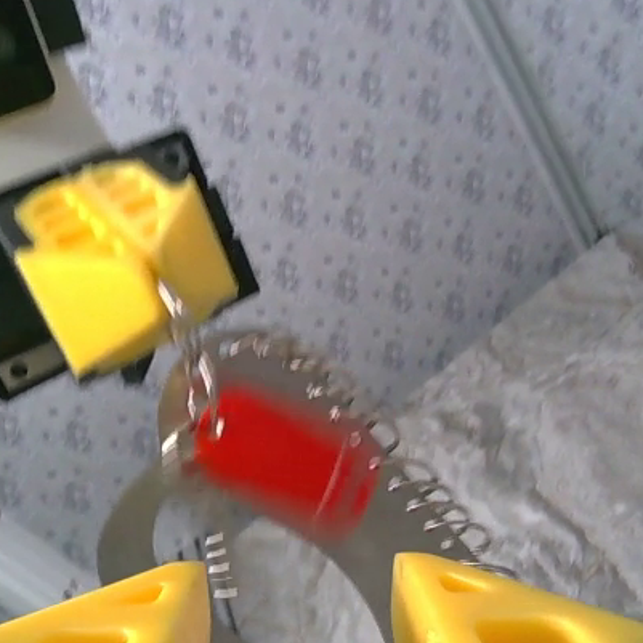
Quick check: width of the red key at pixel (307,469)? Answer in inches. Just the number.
1.0

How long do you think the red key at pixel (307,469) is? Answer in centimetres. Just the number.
4.1

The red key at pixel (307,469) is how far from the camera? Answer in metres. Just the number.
0.134

